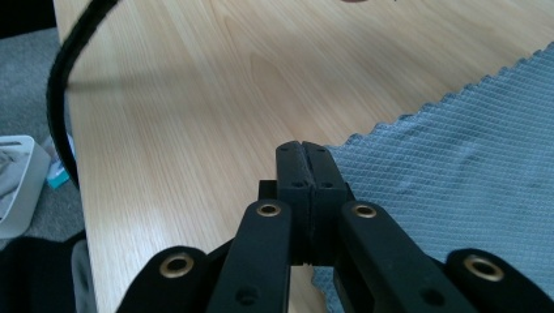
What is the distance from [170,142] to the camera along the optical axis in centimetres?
18.3

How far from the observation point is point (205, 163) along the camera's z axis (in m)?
0.18

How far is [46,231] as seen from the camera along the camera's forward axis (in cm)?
84.2

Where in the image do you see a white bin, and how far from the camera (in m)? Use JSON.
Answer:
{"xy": [15, 183], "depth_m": 0.859}

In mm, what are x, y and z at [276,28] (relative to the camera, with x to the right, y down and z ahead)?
(0, -116, 256)

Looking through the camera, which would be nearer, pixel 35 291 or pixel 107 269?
pixel 107 269

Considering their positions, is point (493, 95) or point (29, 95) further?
point (29, 95)

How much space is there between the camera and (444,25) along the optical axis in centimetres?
27.1

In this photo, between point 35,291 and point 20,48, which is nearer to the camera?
point 35,291

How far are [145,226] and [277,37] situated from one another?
187mm

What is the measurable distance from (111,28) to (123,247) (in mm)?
201

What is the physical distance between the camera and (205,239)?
0.493 feet

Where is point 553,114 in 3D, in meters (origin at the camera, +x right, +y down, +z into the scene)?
(0.185, -0.028, 0.189)

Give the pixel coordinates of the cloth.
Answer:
(472,162)

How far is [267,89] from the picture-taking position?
0.700 ft

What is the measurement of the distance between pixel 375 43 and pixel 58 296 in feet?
1.06

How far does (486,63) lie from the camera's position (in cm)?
24.1

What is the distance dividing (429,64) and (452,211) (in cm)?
14.0

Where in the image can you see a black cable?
(58, 98)

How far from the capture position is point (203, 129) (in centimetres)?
19.0
